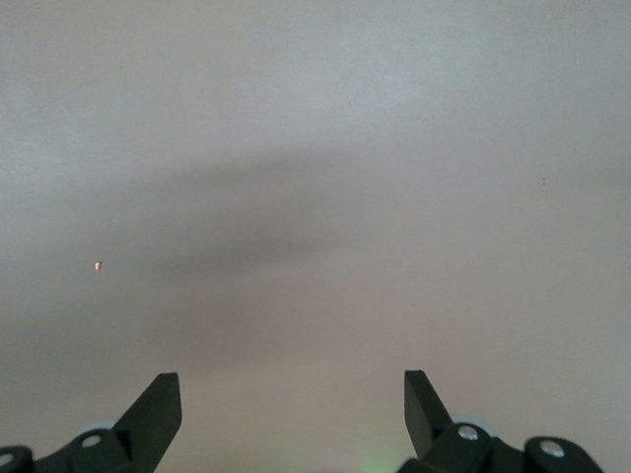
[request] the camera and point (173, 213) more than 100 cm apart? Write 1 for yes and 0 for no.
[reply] 0
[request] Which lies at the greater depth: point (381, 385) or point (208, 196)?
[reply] Point (381, 385)
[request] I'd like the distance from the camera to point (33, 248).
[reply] About 54.7 cm
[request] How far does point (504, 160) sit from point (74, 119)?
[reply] About 57.8 cm
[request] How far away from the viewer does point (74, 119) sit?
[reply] About 49.6 cm
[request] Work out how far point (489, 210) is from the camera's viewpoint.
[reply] About 54.2 cm
